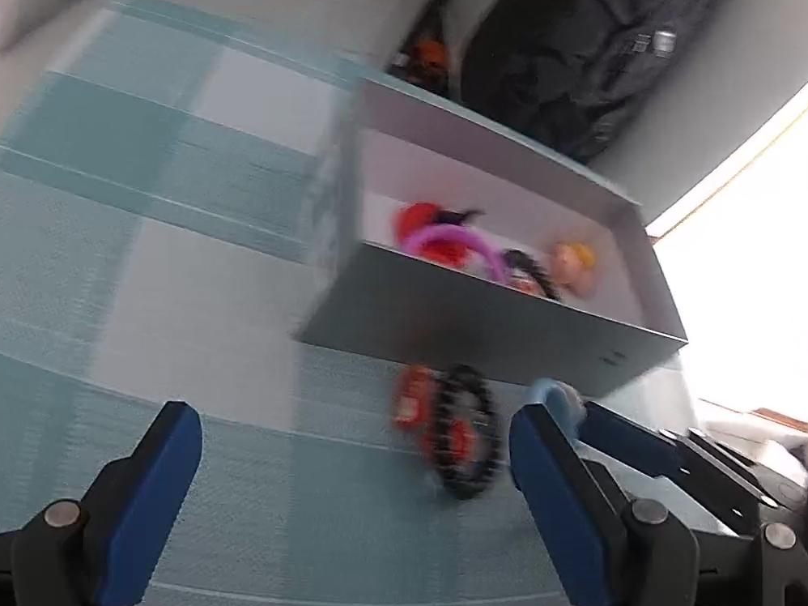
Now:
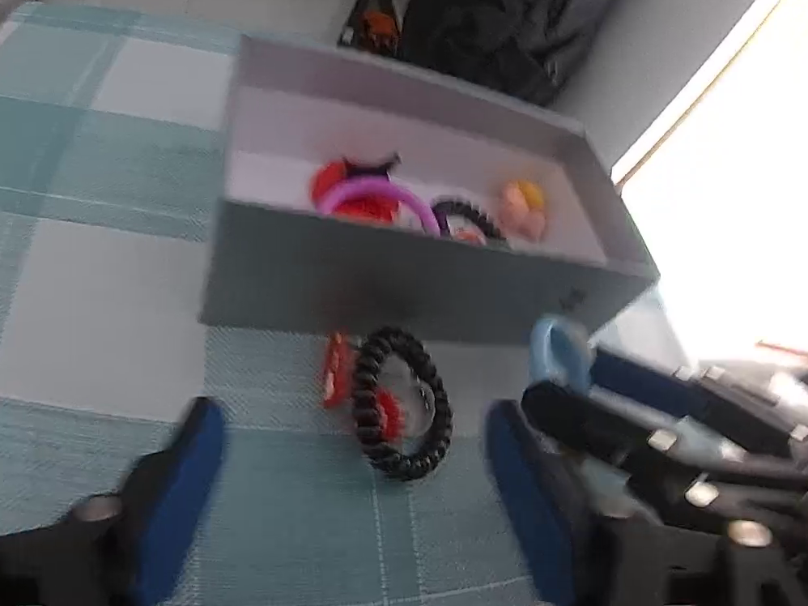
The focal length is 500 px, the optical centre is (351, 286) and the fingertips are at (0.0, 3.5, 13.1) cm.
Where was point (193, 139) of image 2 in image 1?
[289, 161]
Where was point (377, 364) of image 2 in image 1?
[453, 396]
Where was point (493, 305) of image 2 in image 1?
[550, 355]
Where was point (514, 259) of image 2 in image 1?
[576, 316]
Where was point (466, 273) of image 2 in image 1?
[535, 325]
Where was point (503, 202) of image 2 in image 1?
[557, 259]
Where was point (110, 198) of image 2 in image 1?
[209, 206]
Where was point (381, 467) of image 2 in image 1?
[447, 486]
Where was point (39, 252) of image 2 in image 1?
[140, 250]
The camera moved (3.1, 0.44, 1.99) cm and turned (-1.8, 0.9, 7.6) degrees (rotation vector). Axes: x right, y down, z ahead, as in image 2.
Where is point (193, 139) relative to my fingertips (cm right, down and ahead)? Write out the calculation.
In image 1: (289, 161)
Lens distortion: too large to triangulate
Depth: about 21.9 cm
Right of the camera: about -7.4 cm
Down from the camera: about -6.9 cm
Offset = (right, down, depth) - fingertips = (-7.4, -6.9, 21.9) - (0.0, 3.5, 13.1) = (-7.4, -10.4, 8.8) cm
Between the fingers? no
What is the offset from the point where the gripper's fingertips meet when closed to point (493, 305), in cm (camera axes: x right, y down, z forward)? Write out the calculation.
In image 1: (550, 355)
Lens distortion: too large to triangulate
Depth: about 18.3 cm
Right of the camera = (x - centre x) * depth / focal length = (493 - 351) * 18.3 / 500 = 5.2 cm
Down from the camera = (y - centre y) * depth / focal length = (305 - 286) * 18.3 / 500 = 0.7 cm
Offset = (right, down, depth) - fingertips = (5.2, 0.7, 18.3) - (0.0, 3.5, 13.1) = (5.2, -2.8, 5.2) cm
Between the fingers? no
